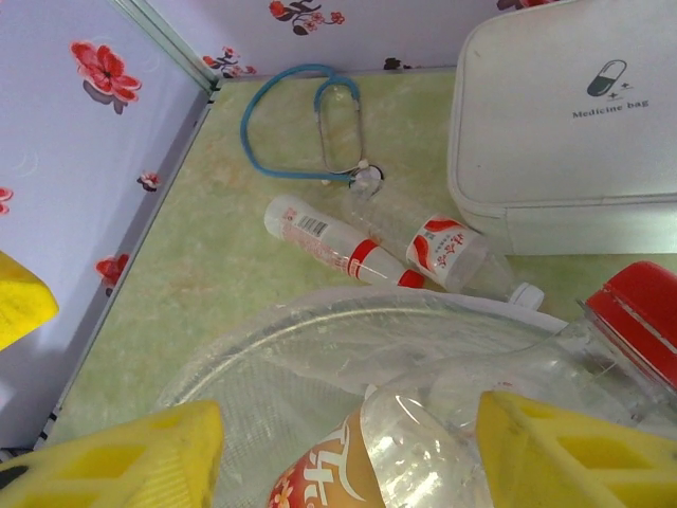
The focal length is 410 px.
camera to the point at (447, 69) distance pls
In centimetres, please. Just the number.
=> 54.7
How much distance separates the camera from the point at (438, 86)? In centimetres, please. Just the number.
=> 53.8
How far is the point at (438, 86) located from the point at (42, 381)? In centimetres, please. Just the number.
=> 77.9
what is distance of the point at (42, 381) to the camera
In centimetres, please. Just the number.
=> 68.5
